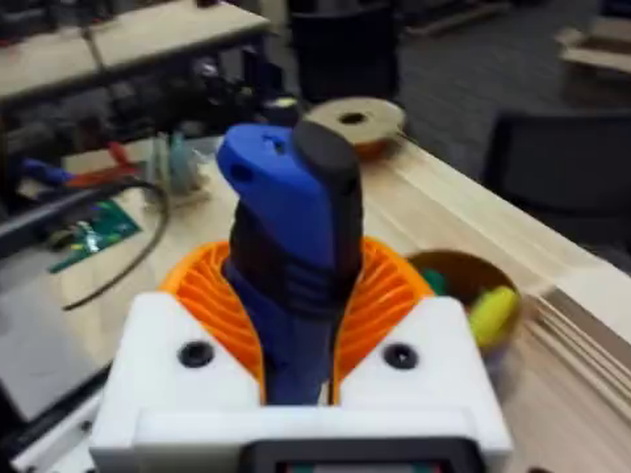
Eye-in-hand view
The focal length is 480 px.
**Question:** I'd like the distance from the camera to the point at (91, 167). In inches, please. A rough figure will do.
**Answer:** 42 inches

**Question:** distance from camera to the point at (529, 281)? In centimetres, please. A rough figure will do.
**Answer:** 69 centimetres

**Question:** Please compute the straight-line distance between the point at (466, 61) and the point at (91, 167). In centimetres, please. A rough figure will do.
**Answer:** 325 centimetres

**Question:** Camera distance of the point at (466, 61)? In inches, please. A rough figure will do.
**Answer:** 143 inches

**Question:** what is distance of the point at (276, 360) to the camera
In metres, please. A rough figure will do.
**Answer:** 0.18 metres

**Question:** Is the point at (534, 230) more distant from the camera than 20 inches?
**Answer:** yep

